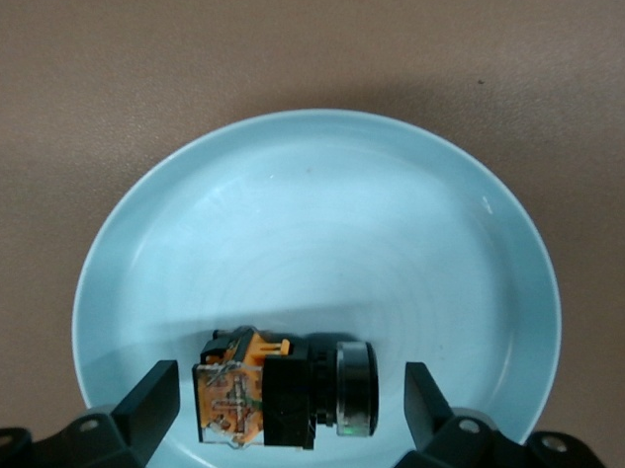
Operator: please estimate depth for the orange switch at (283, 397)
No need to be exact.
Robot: 14 centimeters.
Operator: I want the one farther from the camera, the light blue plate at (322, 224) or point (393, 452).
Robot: Point (393, 452).
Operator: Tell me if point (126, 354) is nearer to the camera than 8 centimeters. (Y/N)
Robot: N.
